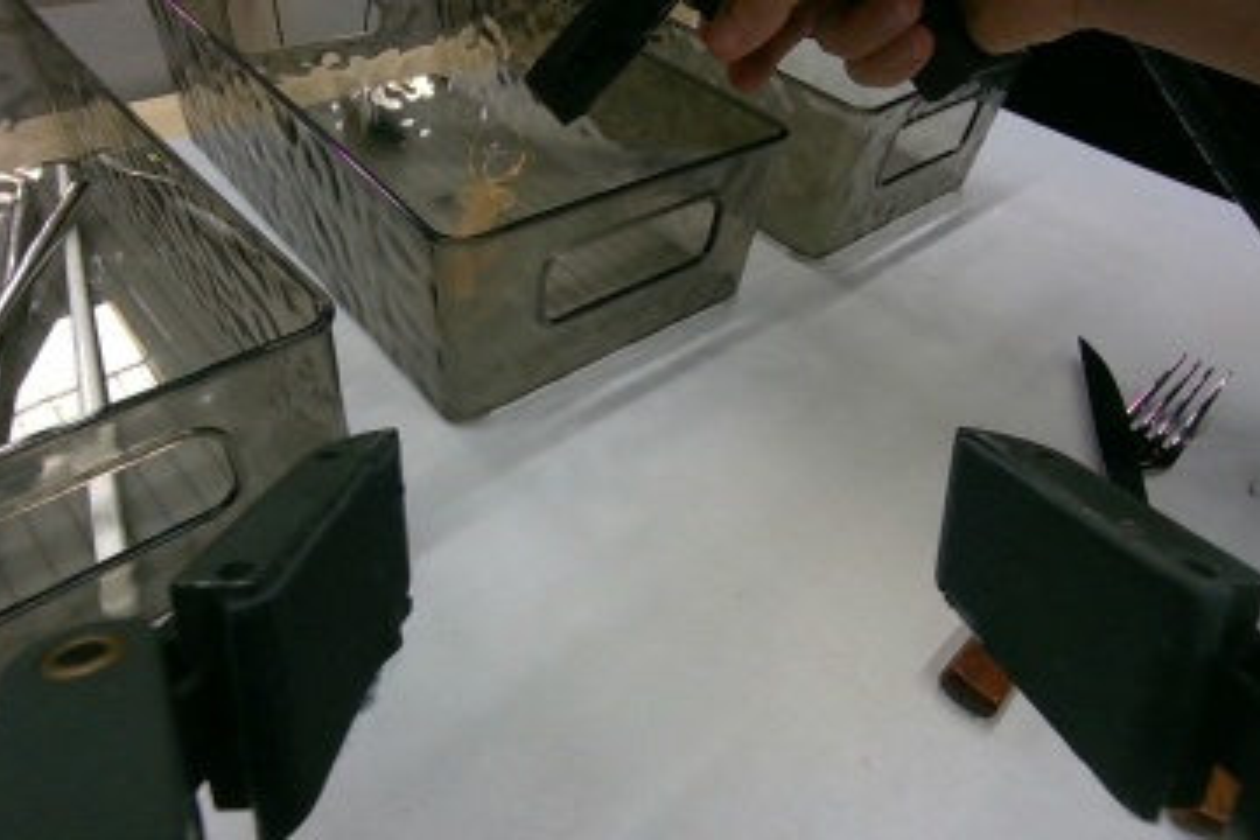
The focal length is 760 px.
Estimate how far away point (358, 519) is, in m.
0.08
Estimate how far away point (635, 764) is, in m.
0.19
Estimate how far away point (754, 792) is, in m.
0.19
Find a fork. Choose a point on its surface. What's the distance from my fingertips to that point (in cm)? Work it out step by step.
Where the fingertips would meet: pixel (679, 471), depth ≈ 11.4 cm
Fork: pixel (1163, 411), depth ≈ 31.0 cm
Ahead = object depth − fingertip depth = 31.0 − 11.4 = 19.6 cm
Right of the fingertips ≈ 21.6 cm
Down from the fingertips ≈ -1.2 cm
Total distance = √(ahead² + right² + down²) = √(19.6² + 21.6² + (-1.2)²) = 29.2 cm
